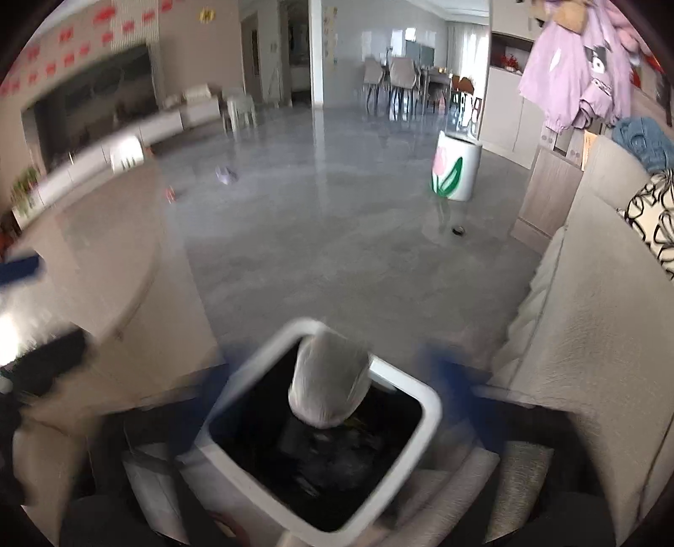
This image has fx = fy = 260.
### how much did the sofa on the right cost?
can't tell from a photo

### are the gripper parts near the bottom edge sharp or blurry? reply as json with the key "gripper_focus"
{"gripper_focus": "blurry"}

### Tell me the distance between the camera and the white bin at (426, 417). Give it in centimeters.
22.0 cm.

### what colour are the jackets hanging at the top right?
they're a light pinkish purple.

